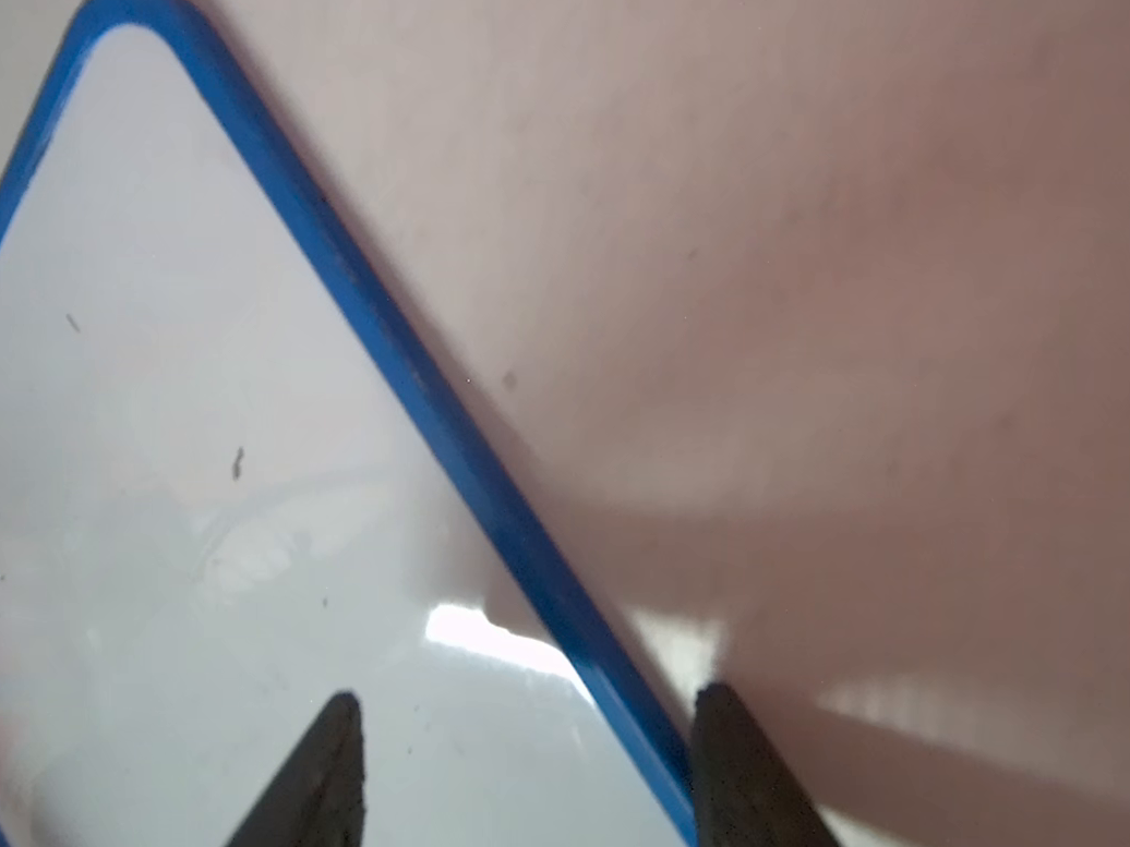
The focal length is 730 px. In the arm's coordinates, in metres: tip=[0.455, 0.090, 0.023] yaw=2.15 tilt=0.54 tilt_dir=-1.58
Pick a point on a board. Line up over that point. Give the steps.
Board: pixel (202, 510)
Where the gripper would land: (582, 673)
Offset right in the picture ≈ -0.077 m
Offset up in the picture ≈ 0.008 m
Picture right, in the arm's axes = (cos(yaw), sin(yaw)) = (cos(2.15), sin(2.15)) = (-0.547, 0.837)
Picture up, in the arm's axes = (-sin(yaw), cos(yaw)) = (-0.837, -0.547)
Move = offset right * picture right + offset up * picture up = -0.077 * (-0.547, 0.837) + 0.008 * (-0.837, -0.547) = (0.035, -0.069) m
New position = tip + move = (0.455, 0.090) + (0.035, -0.069) = (0.490, 0.021) m
Length of the move = sqrt(0.035^2 + (-0.069)^2) = 0.077 m
Already lined up (within 0.02 m)? 0.077 >= 0.02, so no
